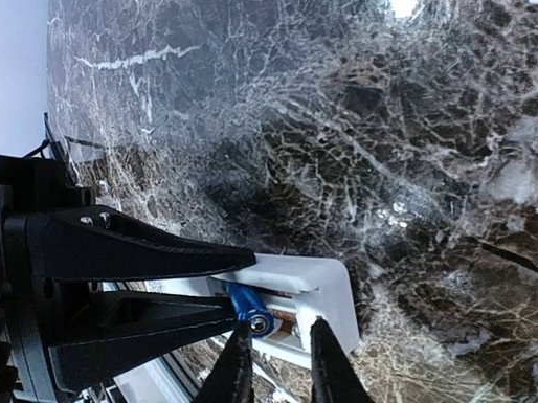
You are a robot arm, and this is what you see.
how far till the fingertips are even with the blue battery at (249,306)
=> 2.0 centimeters.
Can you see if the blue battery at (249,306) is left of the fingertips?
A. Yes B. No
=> A.
